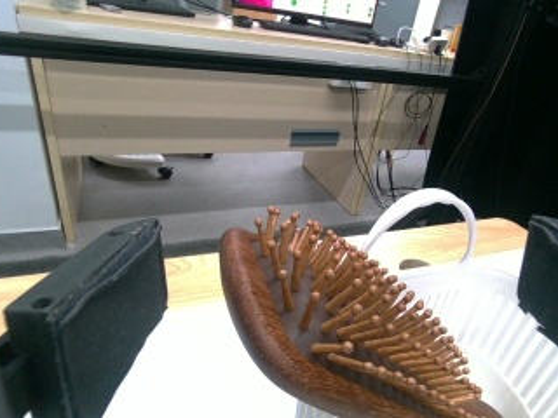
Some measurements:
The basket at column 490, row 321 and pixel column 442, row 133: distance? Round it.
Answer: approx. 1.19 m
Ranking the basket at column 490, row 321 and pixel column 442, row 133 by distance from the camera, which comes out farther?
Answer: pixel column 442, row 133
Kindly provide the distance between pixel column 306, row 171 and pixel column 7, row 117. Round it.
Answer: approx. 1.36 m
